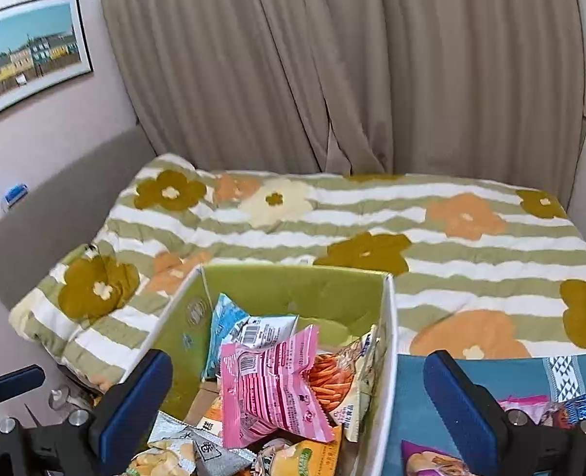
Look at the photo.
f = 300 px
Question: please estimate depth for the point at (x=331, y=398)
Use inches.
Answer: 9.9 inches or so.

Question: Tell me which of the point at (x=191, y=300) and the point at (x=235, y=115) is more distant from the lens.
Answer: the point at (x=235, y=115)

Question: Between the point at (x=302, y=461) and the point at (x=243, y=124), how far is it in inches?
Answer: Just about 54.9 inches.

